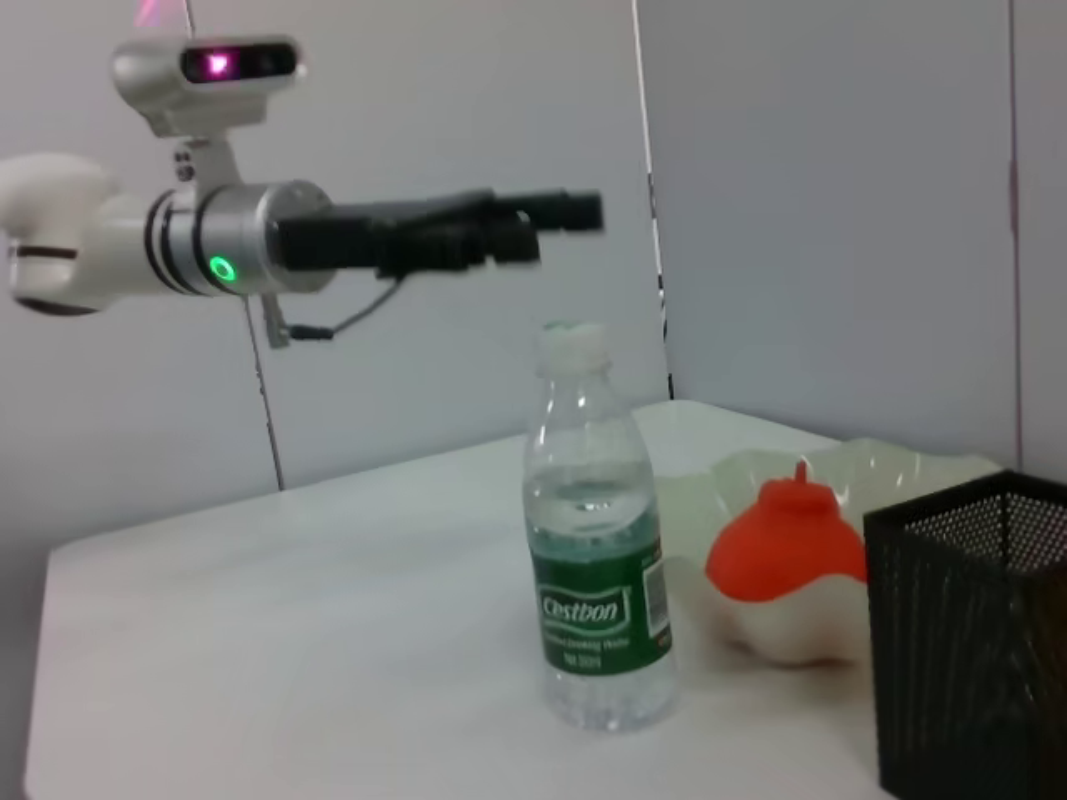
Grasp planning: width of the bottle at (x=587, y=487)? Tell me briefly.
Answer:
Somewhere near 56 mm.
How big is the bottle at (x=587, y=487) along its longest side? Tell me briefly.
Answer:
I make the bottle at (x=587, y=487) about 179 mm.
